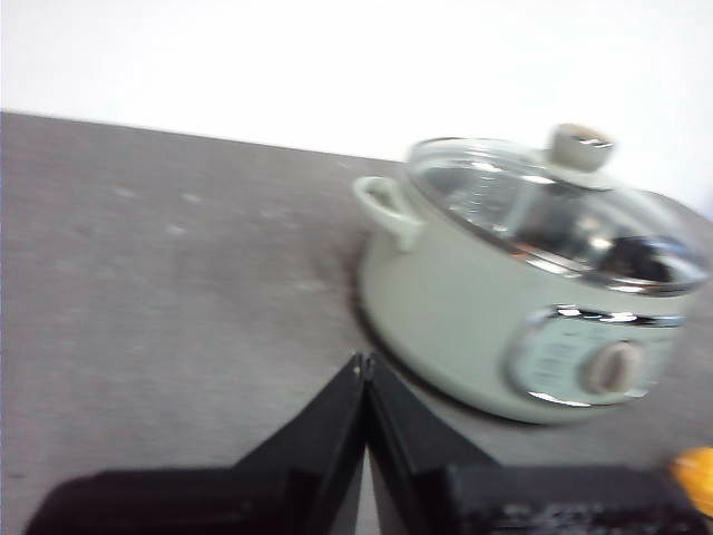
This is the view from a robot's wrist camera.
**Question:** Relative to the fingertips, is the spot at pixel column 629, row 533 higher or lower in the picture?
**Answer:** The spot at pixel column 629, row 533 is lower in the picture.

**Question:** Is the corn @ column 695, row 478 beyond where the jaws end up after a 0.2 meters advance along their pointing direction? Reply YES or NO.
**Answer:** NO

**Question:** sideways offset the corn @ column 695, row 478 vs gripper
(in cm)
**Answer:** I'd say 22.8 centimeters right.

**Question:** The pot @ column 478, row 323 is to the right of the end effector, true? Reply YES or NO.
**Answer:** YES

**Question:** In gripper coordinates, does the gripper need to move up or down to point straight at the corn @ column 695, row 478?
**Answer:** Shift down.

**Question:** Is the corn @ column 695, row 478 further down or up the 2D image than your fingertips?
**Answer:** In the 2D image, the corn @ column 695, row 478 appears further down.

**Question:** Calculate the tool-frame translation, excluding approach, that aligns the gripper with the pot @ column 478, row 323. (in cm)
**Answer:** It's 7.5 centimeters right and 7.9 centimeters down.

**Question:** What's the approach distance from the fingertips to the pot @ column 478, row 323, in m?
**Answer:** Around 0.184 meters forward.

